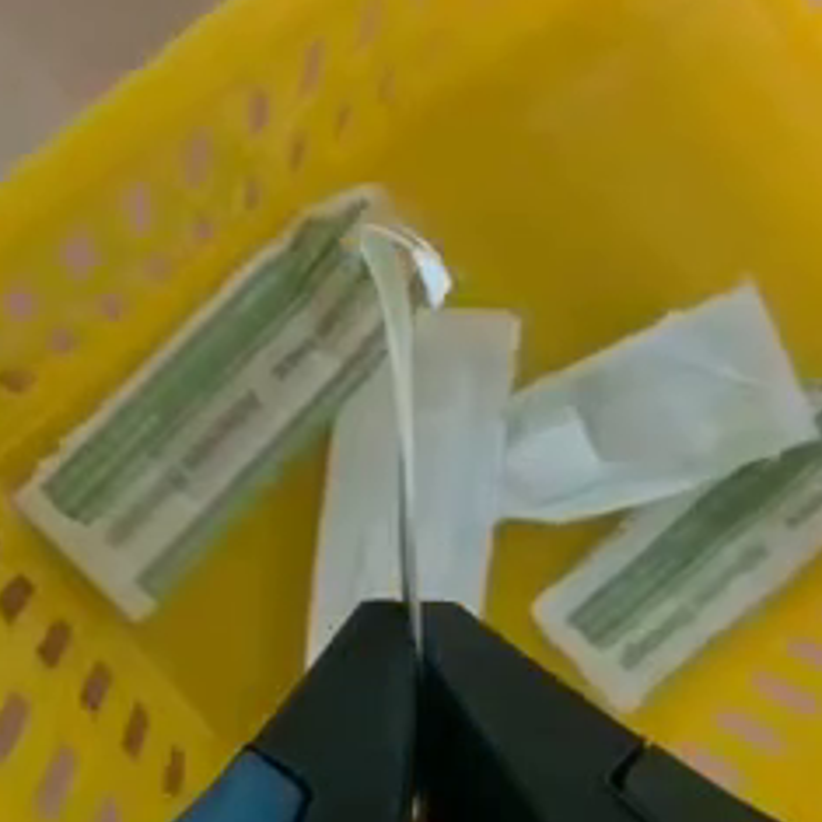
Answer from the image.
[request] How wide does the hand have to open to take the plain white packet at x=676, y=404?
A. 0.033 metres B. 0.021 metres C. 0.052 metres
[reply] B
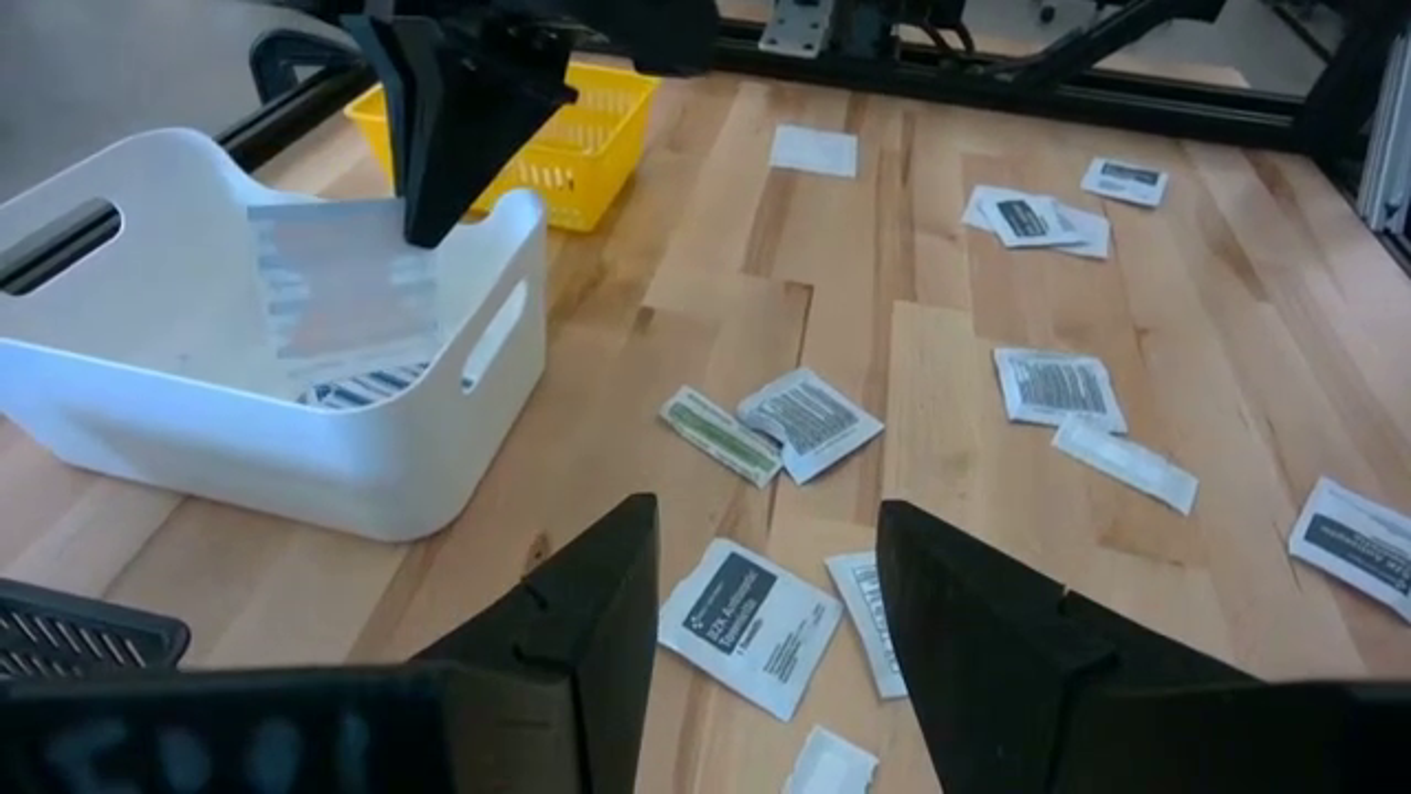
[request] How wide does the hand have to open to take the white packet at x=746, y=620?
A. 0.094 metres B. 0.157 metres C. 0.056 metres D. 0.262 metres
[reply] C
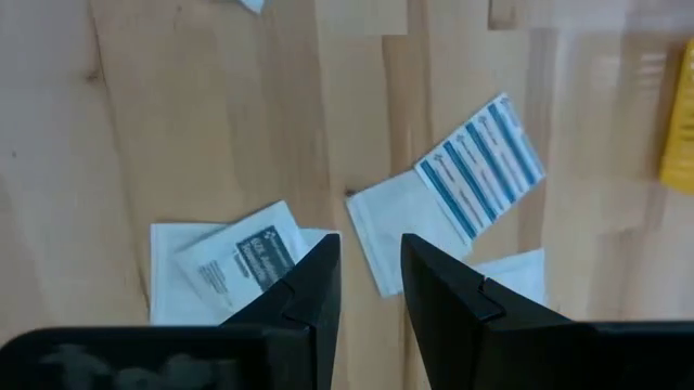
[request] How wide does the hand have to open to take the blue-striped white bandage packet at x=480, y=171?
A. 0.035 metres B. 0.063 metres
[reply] B
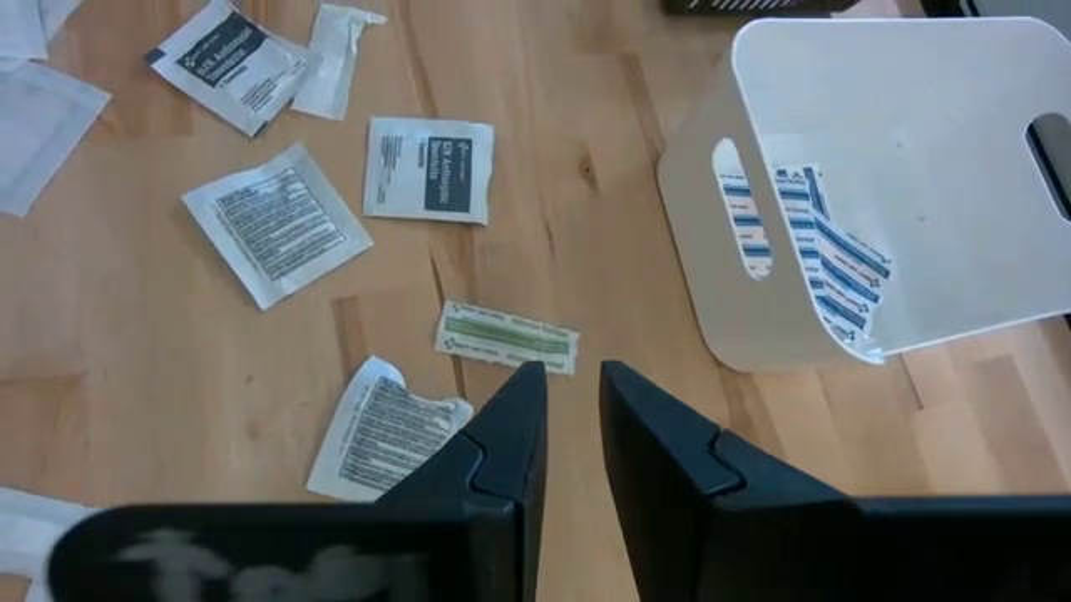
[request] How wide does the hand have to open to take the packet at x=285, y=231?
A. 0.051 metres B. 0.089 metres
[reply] A
